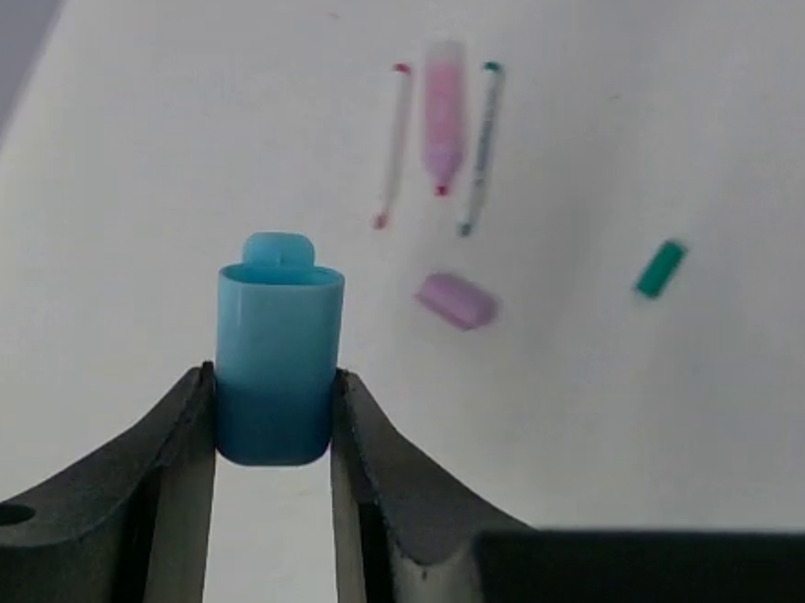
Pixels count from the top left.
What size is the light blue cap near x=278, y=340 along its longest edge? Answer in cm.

4.5 cm

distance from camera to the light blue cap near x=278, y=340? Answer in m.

0.131 m

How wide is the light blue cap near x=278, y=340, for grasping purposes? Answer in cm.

2.2 cm

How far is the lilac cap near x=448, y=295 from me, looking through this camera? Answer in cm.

41.1 cm

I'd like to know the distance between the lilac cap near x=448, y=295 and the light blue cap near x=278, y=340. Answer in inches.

11.5 in

